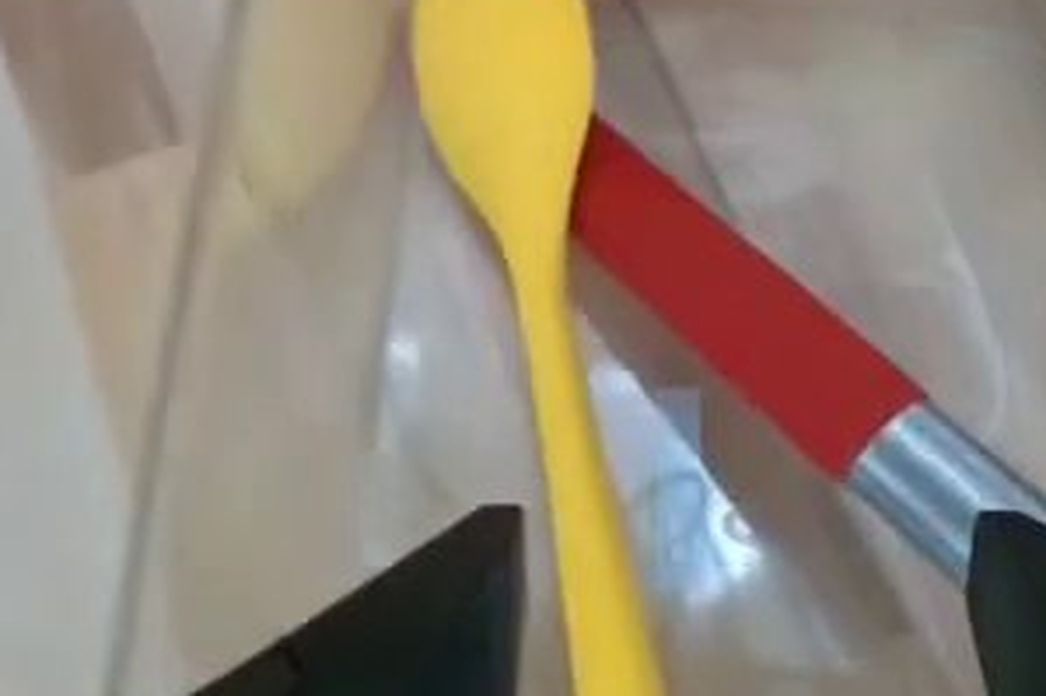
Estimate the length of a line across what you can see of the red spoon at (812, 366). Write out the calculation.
Actual size ≈ 2.0 cm
Edges: (768, 417), (849, 325)
Apparent size = √((849 − 768)² + (417 − 325)²) = 123 px
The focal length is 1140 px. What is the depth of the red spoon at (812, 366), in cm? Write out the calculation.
Distance from the camera = focal length × actual size ÷ apparent size = 1140 × 2.0 ÷ 123 = 18.5 cm
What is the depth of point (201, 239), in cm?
23.2
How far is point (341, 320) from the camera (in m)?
0.23
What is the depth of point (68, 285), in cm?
22.8
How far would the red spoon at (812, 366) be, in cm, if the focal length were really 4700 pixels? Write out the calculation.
Distance from the camera = focal length × actual size ÷ apparent size = 4700 × 2.0 ÷ 123 = 76.4 cm
